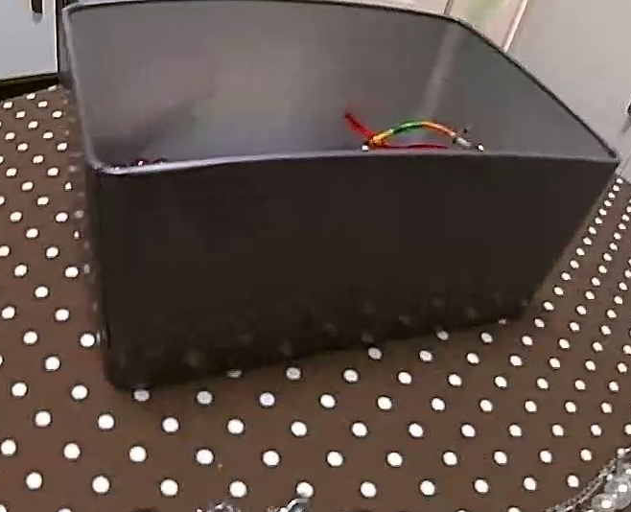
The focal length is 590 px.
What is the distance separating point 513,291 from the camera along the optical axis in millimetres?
186

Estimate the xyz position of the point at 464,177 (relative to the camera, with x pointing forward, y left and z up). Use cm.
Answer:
(13.5, -3.5, 1.9)

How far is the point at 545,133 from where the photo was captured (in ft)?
0.605

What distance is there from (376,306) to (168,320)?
0.191 feet

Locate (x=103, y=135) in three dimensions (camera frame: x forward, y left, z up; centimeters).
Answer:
(19.3, 7.2, 4.4)

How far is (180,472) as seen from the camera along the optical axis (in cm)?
13.2

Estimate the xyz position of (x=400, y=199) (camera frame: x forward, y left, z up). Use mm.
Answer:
(132, -19, 13)

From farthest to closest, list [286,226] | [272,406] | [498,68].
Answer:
1. [498,68]
2. [272,406]
3. [286,226]

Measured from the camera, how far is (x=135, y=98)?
189 millimetres

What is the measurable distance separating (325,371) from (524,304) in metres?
0.079

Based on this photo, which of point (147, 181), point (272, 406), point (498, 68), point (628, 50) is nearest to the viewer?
point (147, 181)

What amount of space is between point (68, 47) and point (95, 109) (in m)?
0.049

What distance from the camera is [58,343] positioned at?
15.0 centimetres

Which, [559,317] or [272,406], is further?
[559,317]

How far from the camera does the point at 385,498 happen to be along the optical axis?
0.139m

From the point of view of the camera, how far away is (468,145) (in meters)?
0.216

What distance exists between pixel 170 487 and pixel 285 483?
0.028 meters

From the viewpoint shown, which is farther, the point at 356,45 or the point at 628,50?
the point at 628,50

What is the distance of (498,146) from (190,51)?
0.111 metres

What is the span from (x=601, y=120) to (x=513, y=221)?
3.350ft

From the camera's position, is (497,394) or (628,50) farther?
(628,50)

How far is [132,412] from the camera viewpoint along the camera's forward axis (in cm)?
14.0

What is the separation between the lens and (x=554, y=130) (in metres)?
0.180
